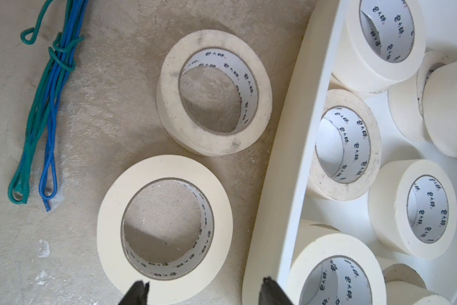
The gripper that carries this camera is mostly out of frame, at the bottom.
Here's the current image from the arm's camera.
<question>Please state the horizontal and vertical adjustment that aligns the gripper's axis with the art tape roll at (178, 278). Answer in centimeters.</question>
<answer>left 2.5 cm, down 8.7 cm</answer>
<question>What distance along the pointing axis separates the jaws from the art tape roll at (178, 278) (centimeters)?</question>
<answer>7.6 cm</answer>
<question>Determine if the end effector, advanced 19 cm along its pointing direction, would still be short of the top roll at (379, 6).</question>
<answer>yes</answer>
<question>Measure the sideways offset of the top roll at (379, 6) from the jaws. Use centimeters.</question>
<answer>right 19.8 cm</answer>
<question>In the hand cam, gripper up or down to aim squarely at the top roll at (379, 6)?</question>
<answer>up</answer>
